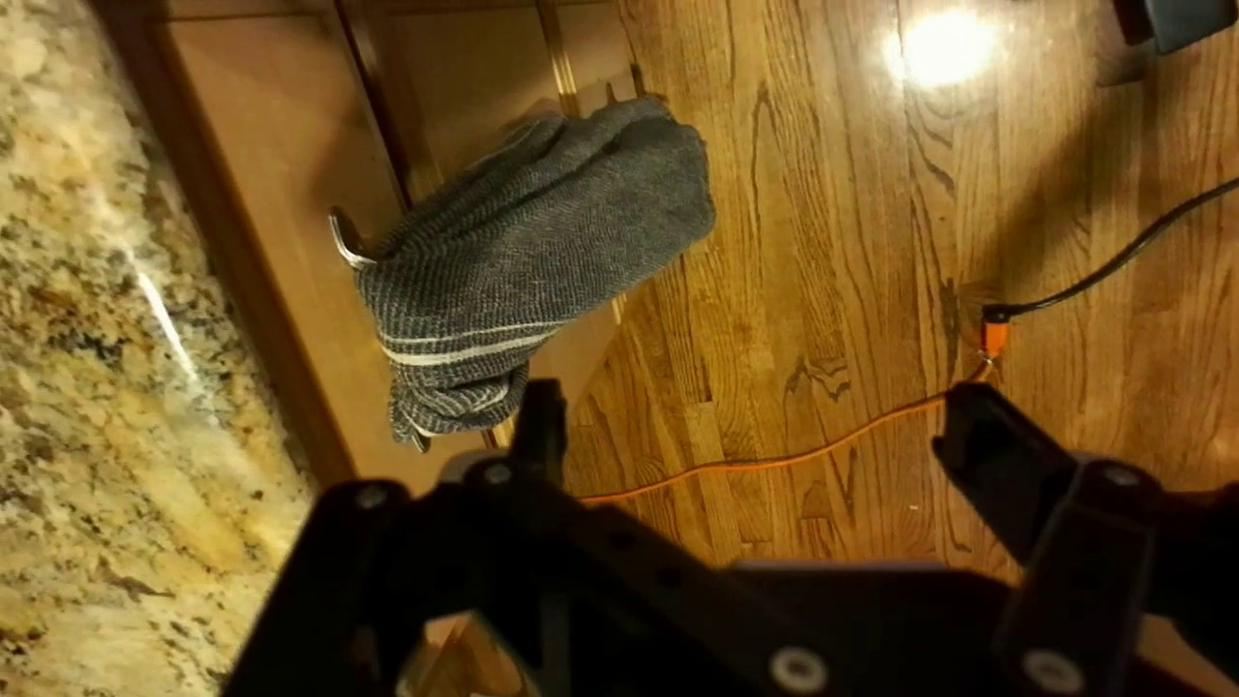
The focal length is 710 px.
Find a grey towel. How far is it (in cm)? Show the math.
Position in the image: (578, 209)
Edge pixels: (451, 182), (575, 317)
Apparent size = sqrt((575 - 451)^2 + (317 - 182)^2) = 183 px
Real size: about 10.8 cm
Distance = focal length * real size / apparent size = 710 * 10.8 / 183 = 41.9 cm
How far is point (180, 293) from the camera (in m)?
0.218
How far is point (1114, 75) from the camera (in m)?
0.901
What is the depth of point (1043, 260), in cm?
101.1
